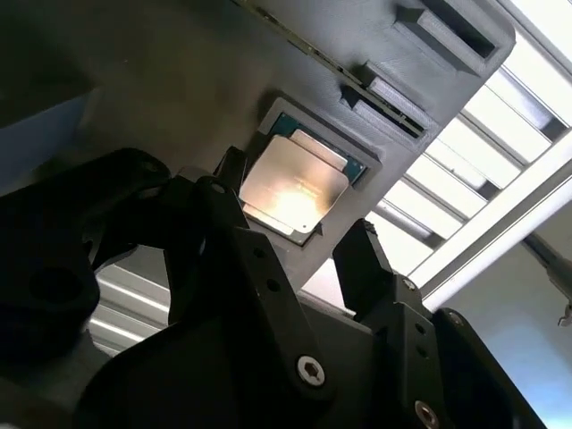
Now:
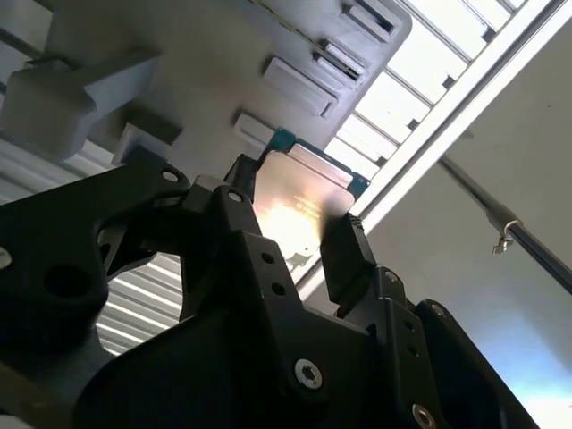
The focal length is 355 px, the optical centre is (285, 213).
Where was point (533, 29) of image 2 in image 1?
out of view
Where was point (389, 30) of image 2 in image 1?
[485, 55]
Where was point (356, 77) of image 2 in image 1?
[418, 133]
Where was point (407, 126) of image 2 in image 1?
[481, 193]
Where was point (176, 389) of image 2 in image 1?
on the gripper
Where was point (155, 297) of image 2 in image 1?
hidden
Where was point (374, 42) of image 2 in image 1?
[447, 71]
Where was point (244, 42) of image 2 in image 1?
[228, 71]
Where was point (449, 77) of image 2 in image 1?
[558, 123]
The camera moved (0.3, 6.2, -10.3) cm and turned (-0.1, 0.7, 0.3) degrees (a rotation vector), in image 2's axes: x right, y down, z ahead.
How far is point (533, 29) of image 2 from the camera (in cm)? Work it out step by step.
Match in image 1: out of view, so can't triangulate
Estimated depth: about 25.8 cm
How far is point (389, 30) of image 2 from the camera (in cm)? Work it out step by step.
Match in image 1: (485, 55)
Lens distortion: small
Without the rotation = (485, 55) rotated by (0.1, -0.7, -0.3) degrees = (479, 54)
Parallax in x = 479 - 389 = 90 px
Pixels from centre = 479 - 285 = 194 px
Depth = (focal length * move right - pixels from centre * move ahead) / parallax = (355 * 0.3 - 194 * (-10.3)) / 90 = (106.5 - (-1998.2)) / 90 = 2104.7 / 90 = 23.4 cm
